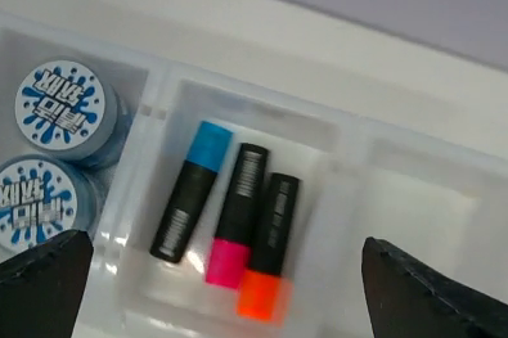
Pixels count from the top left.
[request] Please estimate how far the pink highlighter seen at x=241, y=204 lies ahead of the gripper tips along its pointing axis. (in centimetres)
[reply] 13.9cm.
